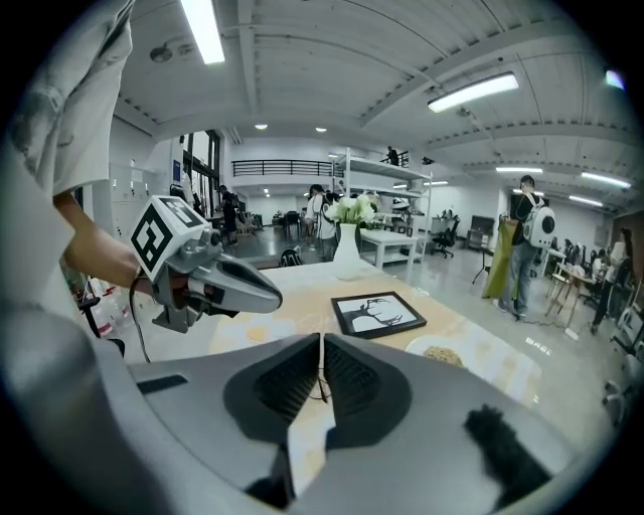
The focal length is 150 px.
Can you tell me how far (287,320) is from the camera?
0.343 meters

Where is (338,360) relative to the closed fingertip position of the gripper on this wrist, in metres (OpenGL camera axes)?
(0.015, -0.012, 0.021)

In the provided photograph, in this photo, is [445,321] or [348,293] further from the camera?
[348,293]

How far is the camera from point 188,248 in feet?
0.424

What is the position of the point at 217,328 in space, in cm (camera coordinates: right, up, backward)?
(-25.5, -16.6, -29.4)

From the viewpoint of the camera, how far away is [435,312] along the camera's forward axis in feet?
1.127

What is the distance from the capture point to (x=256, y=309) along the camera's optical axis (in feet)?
0.520

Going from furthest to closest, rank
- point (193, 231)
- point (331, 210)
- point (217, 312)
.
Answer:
point (331, 210) → point (217, 312) → point (193, 231)

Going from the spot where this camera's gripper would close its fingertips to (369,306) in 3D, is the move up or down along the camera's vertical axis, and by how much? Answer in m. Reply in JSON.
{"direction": "down", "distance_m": 0.073}

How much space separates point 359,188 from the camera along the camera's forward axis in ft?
7.267

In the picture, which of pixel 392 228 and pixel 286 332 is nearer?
pixel 286 332

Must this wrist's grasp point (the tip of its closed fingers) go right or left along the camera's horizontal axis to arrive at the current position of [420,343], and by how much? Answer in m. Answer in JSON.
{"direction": "right", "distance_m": 0.193}

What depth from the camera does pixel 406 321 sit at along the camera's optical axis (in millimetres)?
311

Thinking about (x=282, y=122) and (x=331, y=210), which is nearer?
(x=331, y=210)

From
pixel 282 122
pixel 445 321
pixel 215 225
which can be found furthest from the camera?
pixel 215 225

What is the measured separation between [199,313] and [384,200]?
355.4 cm

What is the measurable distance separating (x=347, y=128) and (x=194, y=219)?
3244 mm

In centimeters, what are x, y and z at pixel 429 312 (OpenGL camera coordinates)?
(27.7, -14.4, -34.6)

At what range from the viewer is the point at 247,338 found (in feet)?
0.916

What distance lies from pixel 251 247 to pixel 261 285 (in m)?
3.616

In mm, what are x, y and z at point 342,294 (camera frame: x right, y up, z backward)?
(53, -112, -461)

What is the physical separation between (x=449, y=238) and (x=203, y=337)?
4.893m

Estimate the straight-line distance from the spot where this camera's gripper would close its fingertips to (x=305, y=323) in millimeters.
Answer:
252

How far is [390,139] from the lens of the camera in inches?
102.33

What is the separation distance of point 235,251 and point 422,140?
5.071 m

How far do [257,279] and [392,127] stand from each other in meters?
3.751

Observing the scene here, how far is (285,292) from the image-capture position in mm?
472
